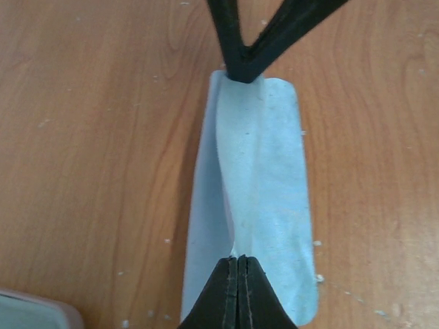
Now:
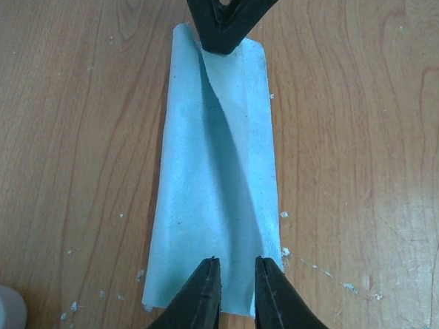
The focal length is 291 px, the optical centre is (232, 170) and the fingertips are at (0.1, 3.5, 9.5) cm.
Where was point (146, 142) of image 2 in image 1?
[189, 172]
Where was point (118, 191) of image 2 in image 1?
[163, 218]
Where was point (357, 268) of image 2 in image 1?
[388, 295]
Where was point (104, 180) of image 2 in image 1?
[151, 207]
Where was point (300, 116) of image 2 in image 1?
[330, 152]
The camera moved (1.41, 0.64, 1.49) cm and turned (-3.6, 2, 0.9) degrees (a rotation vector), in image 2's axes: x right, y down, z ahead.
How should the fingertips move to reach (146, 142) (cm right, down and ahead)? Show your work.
Match in image 1: (189, 172)
Lens distortion: small
Corrected for the turn = (189, 172) rotated by (3.6, -2, -0.9) degrees = (178, 154)
Disparity in x = 178 - 146 = 32 px
Pixels from centre = 178 - 232 = -54 px
Depth = (focal length * move right - pixels from centre * move ahead) / disparity = (291 * 1.41 - (-54) * 1.49) / 32 = (410.31 - (-80.46)) / 32 = 490.77 / 32 = 15.3 cm
Right of the camera = (x - centre x) * depth / focal length = (146 - 232) * 15.3 / 291 = -4.5 cm
Down from the camera = (y - centre y) * depth / focal length = (142 - 170) * 15.3 / 291 = -1.5 cm
Offset = (right, down, depth) - fingertips = (-4.5, -1.5, 15.3) - (0.1, 3.5, 9.5) = (-4.6, -5.0, 5.8) cm
Between the fingers? no
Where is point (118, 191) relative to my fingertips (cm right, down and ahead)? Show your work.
Match in image 1: (163, 218)
Lens distortion: small
Corrected for the turn = (163, 218) rotated by (3.6, -2, -0.9) degrees = (153, 201)
Disparity in x = 153 - 118 = 35 px
Pixels from centre = 153 - 232 = -79 px
Depth = (focal length * move right - pixels from centre * move ahead) / disparity = (291 * 1.41 - (-79) * 1.49) / 35 = (410.31 - (-117.71)) / 35 = 528.02 / 35 = 15.1 cm
Right of the camera = (x - centre x) * depth / focal length = (118 - 232) * 15.1 / 291 = -5.9 cm
Down from the camera = (y - centre y) * depth / focal length = (191 - 170) * 15.1 / 291 = 1.1 cm
Offset = (right, down, depth) - fingertips = (-5.9, 1.1, 15.1) - (0.1, 3.5, 9.5) = (-6.0, -2.4, 5.6) cm
Between the fingers? no
